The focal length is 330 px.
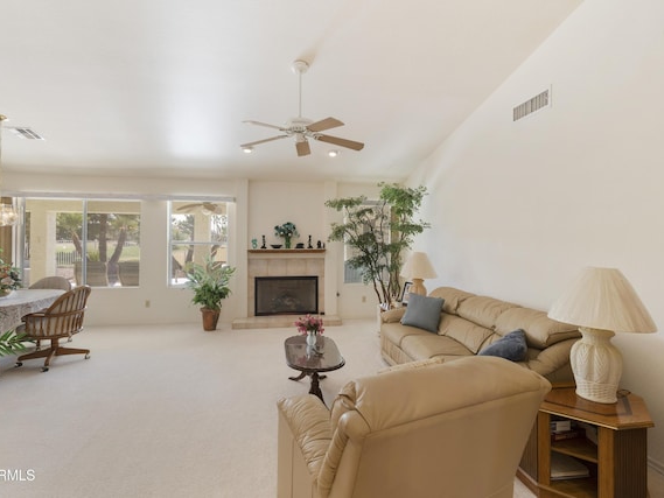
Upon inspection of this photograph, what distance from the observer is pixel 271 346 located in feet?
14.7

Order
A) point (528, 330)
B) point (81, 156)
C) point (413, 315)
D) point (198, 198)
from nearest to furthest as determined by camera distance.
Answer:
point (528, 330)
point (413, 315)
point (81, 156)
point (198, 198)

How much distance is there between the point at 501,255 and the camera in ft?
11.9

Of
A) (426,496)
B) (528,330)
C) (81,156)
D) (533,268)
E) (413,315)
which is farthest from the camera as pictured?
(81,156)

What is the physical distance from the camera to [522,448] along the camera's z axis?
1.31 m

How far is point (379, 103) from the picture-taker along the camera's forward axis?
377 cm

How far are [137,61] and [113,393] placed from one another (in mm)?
3015

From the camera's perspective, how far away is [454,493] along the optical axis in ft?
3.79

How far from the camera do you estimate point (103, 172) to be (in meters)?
5.31

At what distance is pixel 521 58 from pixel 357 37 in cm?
167

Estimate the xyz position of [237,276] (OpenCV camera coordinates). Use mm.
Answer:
(-1690, 497, 5836)

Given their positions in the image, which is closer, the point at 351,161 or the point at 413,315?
the point at 413,315

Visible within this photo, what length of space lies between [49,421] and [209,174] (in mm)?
4088

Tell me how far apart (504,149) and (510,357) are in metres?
2.29

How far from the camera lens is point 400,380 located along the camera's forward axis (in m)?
1.01

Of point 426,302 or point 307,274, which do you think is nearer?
point 426,302

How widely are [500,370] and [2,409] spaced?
3.74m

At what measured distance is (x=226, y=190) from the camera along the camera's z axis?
5858mm

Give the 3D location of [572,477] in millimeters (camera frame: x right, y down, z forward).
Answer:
(1351, 1288, 1892)

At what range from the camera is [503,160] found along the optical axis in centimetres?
361

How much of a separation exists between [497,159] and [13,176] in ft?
23.4

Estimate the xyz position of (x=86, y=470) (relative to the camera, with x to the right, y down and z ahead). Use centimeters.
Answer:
(-150, 136, 198)

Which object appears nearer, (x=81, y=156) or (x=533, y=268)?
(x=533, y=268)
